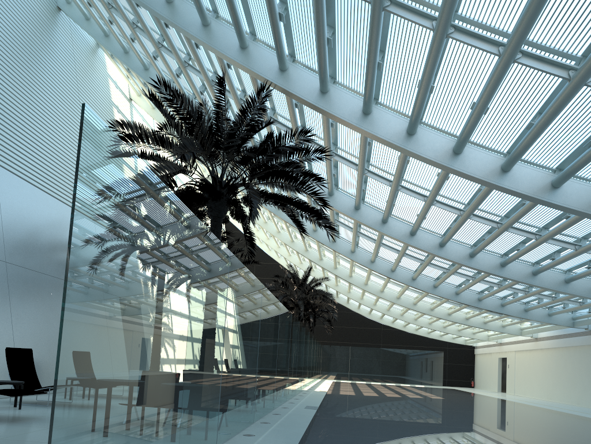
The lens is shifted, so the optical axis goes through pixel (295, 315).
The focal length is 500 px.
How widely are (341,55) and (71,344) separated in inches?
320

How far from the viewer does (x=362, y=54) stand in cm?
874

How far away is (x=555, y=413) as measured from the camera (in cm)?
1750

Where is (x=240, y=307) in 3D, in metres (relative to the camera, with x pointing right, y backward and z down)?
(-0.85, -7.74, -0.13)

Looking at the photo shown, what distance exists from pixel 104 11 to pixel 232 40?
8.68m

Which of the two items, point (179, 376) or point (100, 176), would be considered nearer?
point (100, 176)

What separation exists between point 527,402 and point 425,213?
549 inches

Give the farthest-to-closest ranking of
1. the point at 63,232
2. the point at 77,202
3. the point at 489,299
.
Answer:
the point at 489,299, the point at 63,232, the point at 77,202

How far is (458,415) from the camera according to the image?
564 inches

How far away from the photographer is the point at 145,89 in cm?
2058

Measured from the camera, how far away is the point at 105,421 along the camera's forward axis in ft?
11.4

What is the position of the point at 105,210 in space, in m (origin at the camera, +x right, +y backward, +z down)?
(-1.25, -3.32, -0.69)

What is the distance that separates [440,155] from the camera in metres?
9.62

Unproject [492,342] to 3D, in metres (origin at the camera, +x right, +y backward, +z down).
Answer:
(13.57, -34.74, 1.84)

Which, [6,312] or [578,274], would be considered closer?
[6,312]

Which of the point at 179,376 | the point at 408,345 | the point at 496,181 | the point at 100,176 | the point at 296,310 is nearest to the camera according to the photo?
the point at 100,176

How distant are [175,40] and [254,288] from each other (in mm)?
8541

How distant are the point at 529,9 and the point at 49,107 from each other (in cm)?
1474

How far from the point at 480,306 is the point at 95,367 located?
20.1m

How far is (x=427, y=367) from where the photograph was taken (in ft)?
125

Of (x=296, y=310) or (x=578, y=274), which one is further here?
(x=296, y=310)

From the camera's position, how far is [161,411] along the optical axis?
178 inches

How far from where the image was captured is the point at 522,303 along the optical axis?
21124 mm
